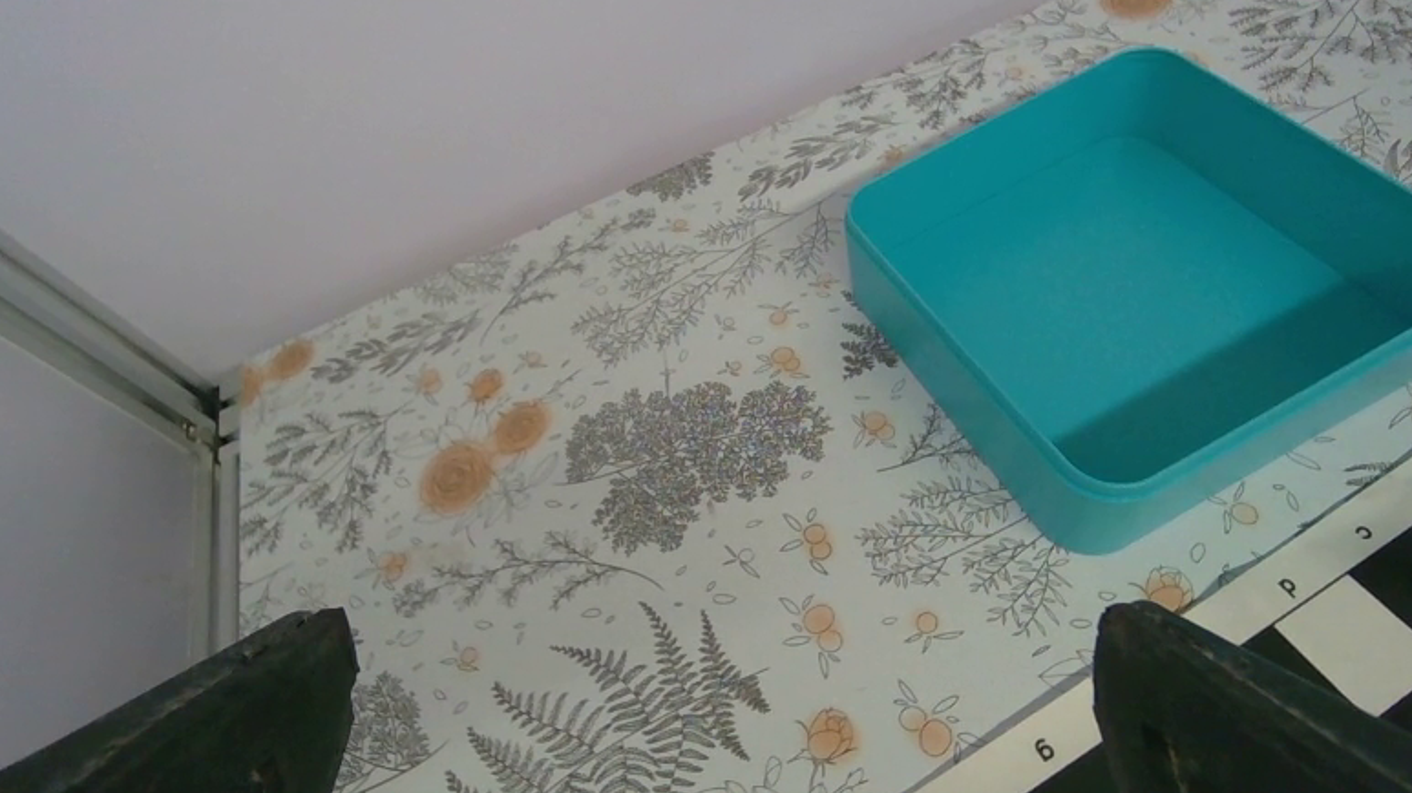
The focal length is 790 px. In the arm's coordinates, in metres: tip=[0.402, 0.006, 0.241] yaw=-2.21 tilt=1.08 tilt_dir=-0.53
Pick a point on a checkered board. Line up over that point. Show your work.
Checkered board: at (1323, 609)
Where the gripper would land: below the picture
Gap right in the picture ≈ 0.173 m
Gap up in the picture ≈ 0.066 m
Picture right, in the arm's axes = (cos(yaw), sin(yaw)) = (cos(-2.21), sin(-2.21)) = (-0.597, -0.803)
Picture up, in the arm's axes = (-sin(yaw), cos(yaw)) = (0.803, -0.597)
Move = gap right · picture right + gap up · picture up = 0.173 · (-0.597, -0.803) + 0.066 · (0.803, -0.597) = (-0.050, -0.178) m
Target = tip + move = (0.402, 0.006) + (-0.050, -0.178) = (0.352, -0.172) m
Length of the move = √((-0.050)² + (-0.178)²) = 0.185 m
Lined up to begin with (within 0.02 m)? 0.185 ≥ 0.02, so no
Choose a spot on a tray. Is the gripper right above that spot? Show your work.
Tray: at (1155, 284)
Where the gripper would land: below the picture
Gap right in the picture ≈ 0.163 m
Gap up in the picture ≈ 0.221 m
Picture right, in the arm's axes = (cos(yaw), sin(yaw)) = (cos(-2.21), sin(-2.21)) = (-0.597, -0.803)
Picture up, in the arm's axes = (-sin(yaw), cos(yaw)) = (0.803, -0.597)
Move = gap right · picture right + gap up · picture up = 0.163 · (-0.597, -0.803) + 0.221 · (0.803, -0.597) = (0.080, -0.263) m
Target = tip + move = (0.402, 0.006) + (0.080, -0.263) = (0.482, -0.257) m
Length of the move = √(0.080² + (-0.263)²) = 0.275 m
Lined up (within 0.02 m)? 0.275 ≥ 0.02, so no
